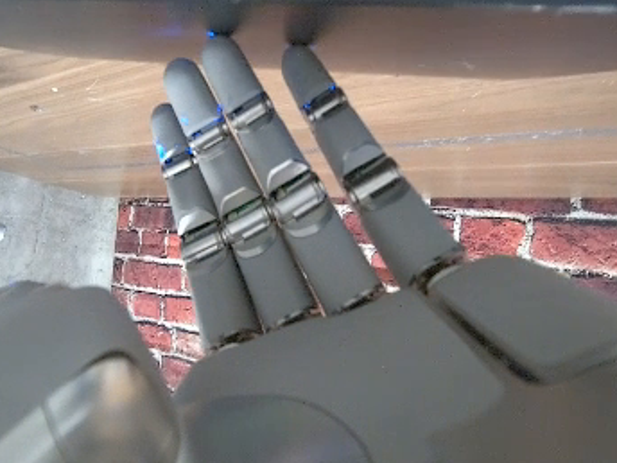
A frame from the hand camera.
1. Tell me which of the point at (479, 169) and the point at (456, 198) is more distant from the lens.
The point at (456, 198) is the more distant one.
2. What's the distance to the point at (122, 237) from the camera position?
Somewhere near 99.6 cm.
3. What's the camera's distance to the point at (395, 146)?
Roughly 47.0 cm from the viewpoint.
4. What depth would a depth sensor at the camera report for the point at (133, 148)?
Estimated at 54.5 cm.
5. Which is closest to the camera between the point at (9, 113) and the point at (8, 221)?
It looks like the point at (9, 113) is nearer.
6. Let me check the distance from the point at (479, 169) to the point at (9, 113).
Approximately 59.1 cm.
